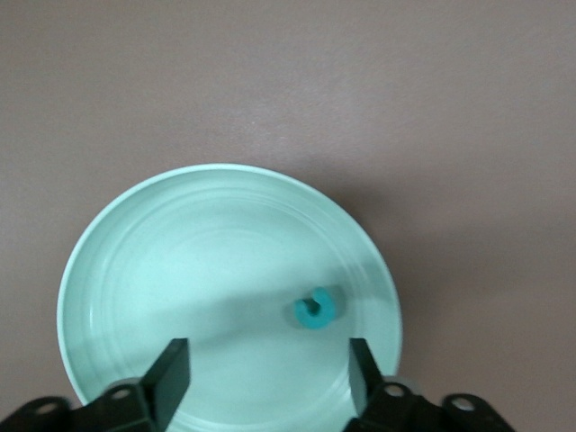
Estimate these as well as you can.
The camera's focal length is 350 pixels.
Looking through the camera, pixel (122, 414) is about 9.9 centimetres away.
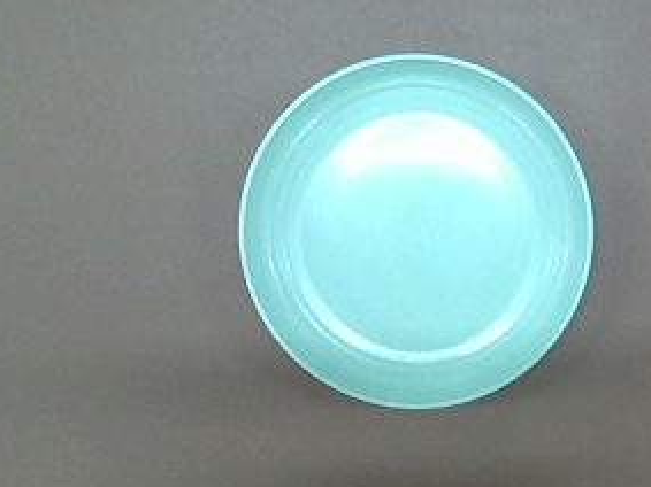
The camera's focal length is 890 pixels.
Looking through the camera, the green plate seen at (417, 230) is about 51.7 centimetres away.
